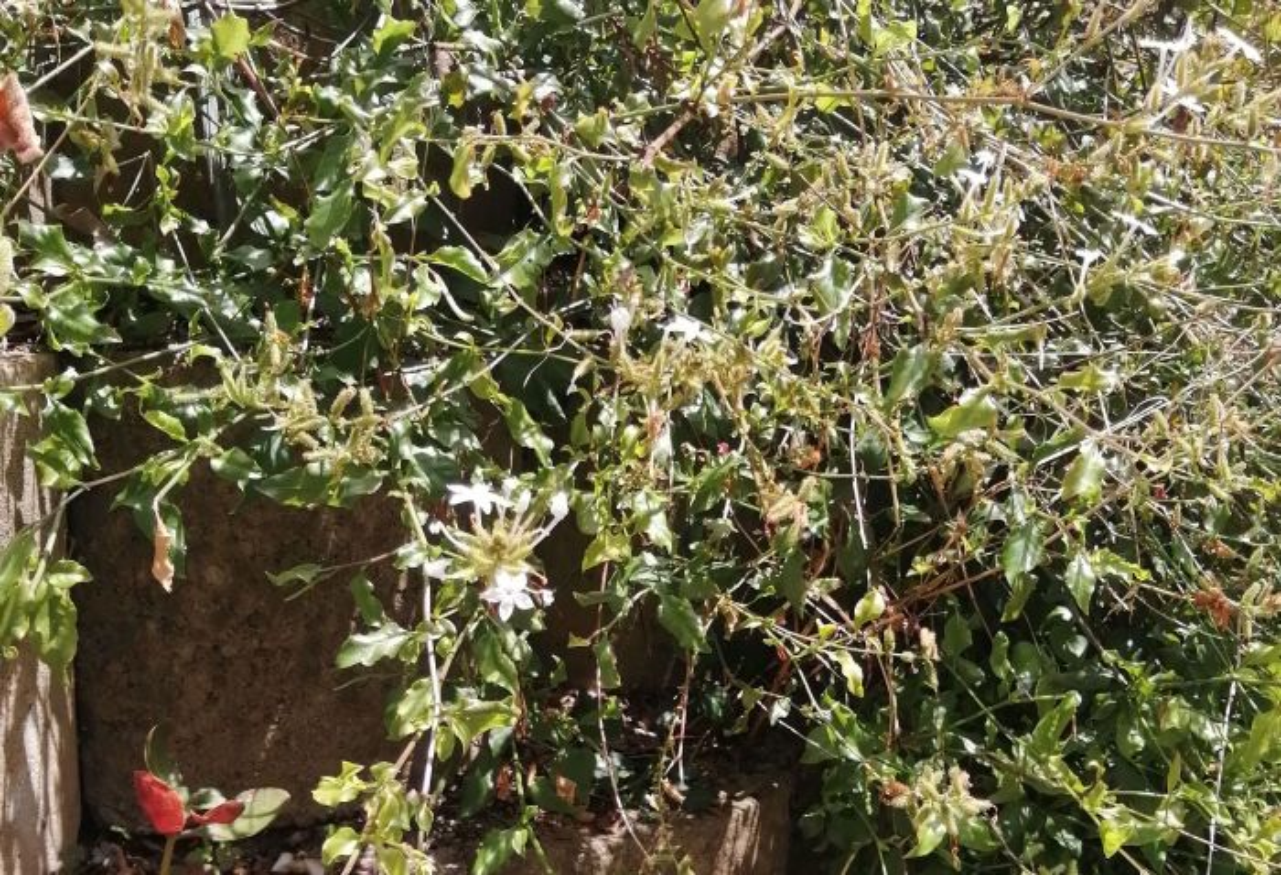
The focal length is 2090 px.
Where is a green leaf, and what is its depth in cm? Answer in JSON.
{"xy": [1020, 566], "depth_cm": 86.0}
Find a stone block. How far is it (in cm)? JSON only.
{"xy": [222, 641], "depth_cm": 90.1}
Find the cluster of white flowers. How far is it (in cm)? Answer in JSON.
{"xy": [500, 542], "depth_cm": 71.6}
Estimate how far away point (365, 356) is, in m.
0.833
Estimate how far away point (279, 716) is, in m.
0.923
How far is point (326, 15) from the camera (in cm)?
93.0
